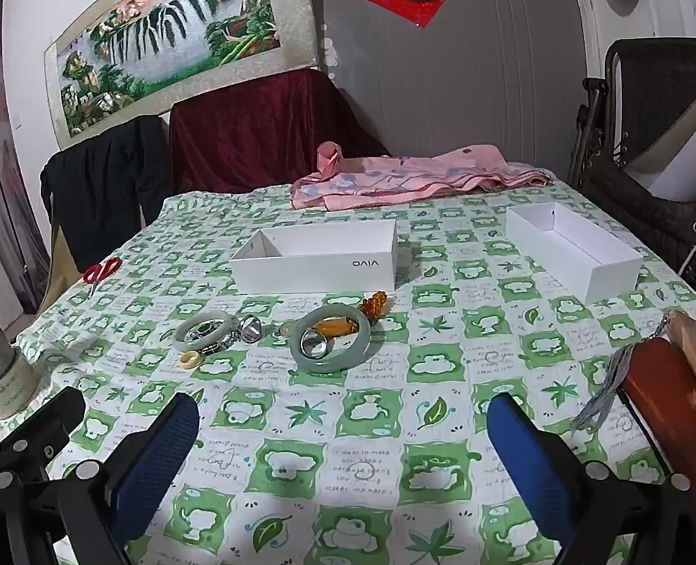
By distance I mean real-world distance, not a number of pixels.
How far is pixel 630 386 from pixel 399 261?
29.5 cm

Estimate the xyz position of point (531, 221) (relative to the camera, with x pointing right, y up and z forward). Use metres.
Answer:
(0.258, 0.088, 0.436)

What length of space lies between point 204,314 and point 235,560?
0.903ft

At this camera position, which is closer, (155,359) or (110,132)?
(155,359)

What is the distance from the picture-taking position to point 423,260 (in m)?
0.41

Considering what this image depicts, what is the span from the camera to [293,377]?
0.27m

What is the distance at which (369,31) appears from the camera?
78.7 cm

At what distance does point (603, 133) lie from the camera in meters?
0.67

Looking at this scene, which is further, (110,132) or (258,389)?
(110,132)

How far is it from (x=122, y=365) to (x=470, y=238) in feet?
1.49

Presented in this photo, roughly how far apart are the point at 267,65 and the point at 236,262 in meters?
0.76

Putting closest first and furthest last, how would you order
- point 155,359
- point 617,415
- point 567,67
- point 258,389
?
point 617,415 < point 258,389 < point 155,359 < point 567,67

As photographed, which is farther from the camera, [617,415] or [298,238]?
[298,238]

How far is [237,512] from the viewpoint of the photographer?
0.17 meters

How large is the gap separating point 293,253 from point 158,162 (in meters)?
0.78

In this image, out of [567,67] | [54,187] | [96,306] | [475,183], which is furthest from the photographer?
[54,187]

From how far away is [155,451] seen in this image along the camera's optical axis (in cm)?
7.5

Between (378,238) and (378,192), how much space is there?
211 mm

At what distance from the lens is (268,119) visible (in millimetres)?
758

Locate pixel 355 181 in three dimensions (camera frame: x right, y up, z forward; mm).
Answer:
(15, 210, 701)

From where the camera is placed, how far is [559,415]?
0.19 m

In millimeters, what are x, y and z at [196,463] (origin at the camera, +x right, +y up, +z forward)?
(-105, -124, 201)

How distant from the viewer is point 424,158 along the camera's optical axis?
35.80 inches
